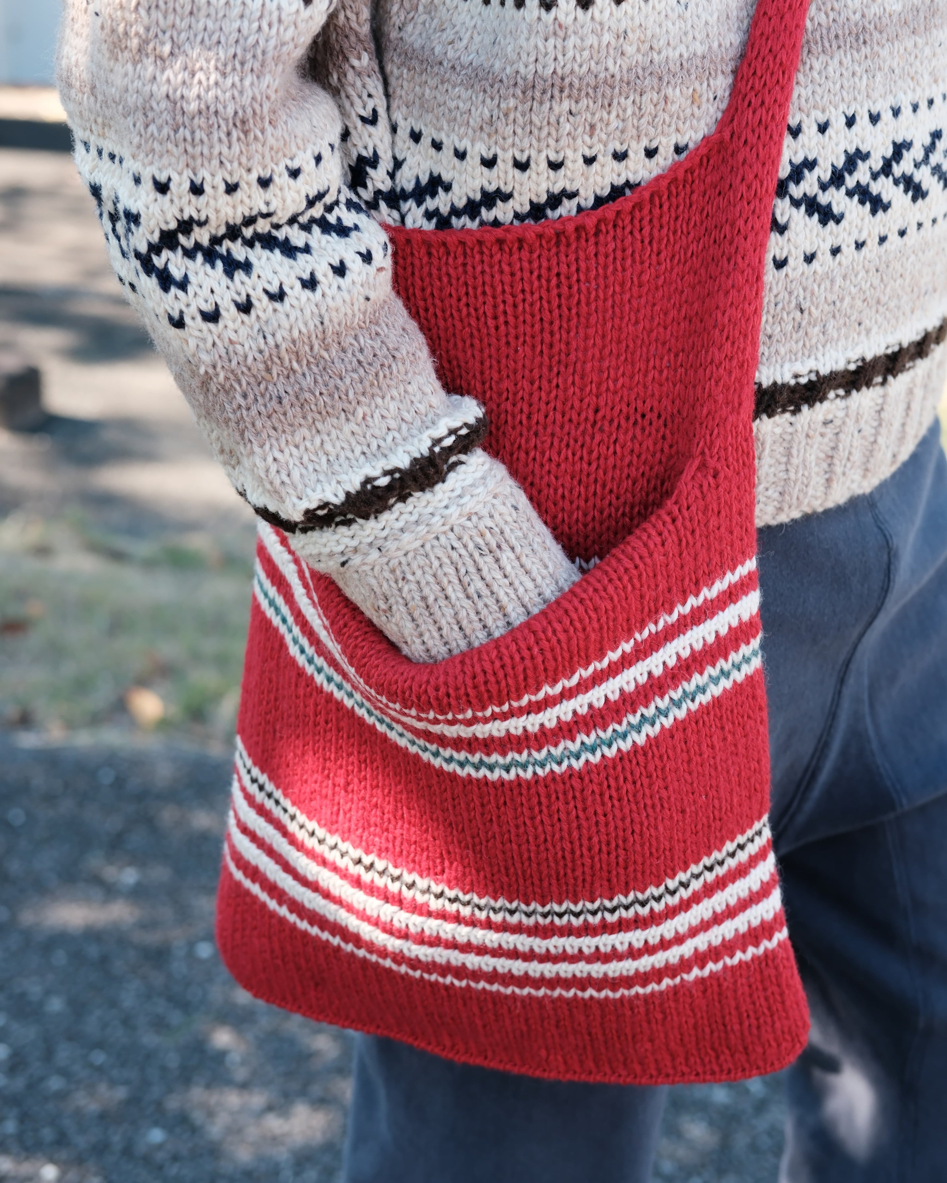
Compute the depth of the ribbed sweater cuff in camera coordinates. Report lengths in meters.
0.864m
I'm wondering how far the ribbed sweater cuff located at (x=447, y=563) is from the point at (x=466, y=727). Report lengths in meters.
0.072m
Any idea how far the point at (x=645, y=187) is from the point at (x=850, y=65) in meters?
0.109m
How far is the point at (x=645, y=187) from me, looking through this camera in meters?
0.857m
